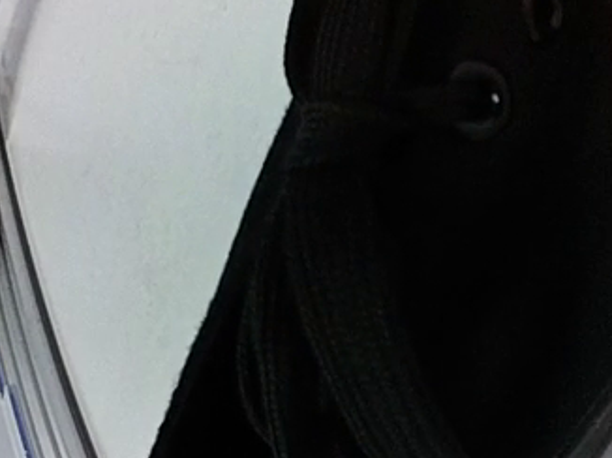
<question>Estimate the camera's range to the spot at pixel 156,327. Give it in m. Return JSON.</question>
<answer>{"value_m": 0.253}</answer>
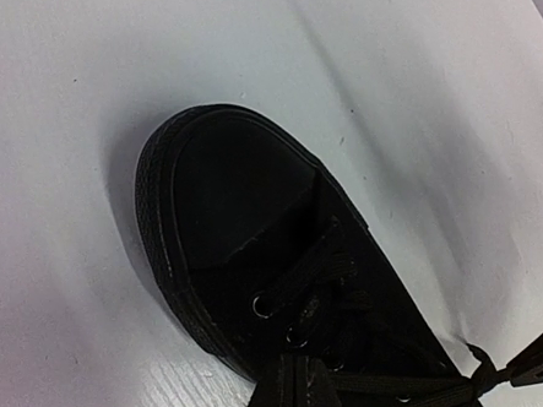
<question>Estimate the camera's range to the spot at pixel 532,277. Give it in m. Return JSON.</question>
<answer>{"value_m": 0.289}</answer>
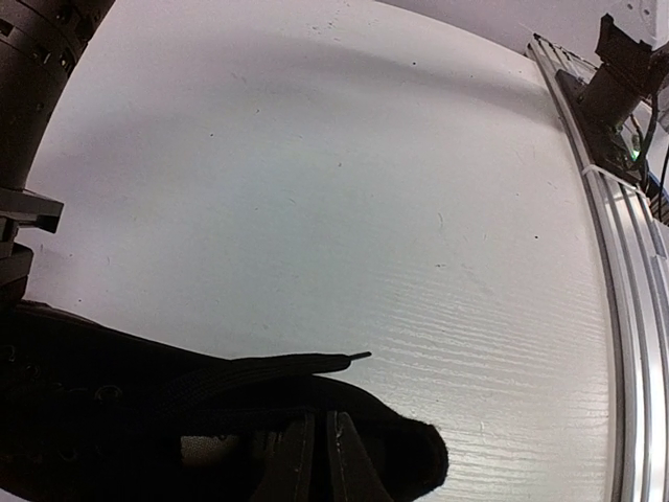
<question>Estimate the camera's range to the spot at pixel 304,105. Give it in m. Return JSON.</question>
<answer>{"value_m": 0.260}</answer>
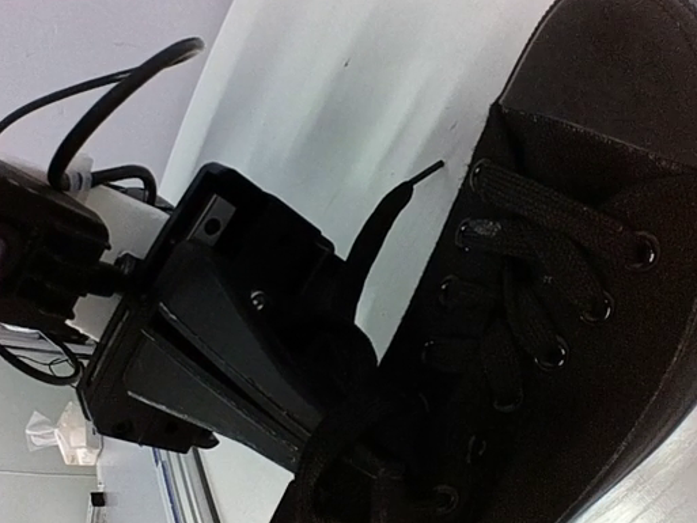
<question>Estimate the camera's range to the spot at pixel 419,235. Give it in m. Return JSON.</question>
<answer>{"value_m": 0.201}</answer>
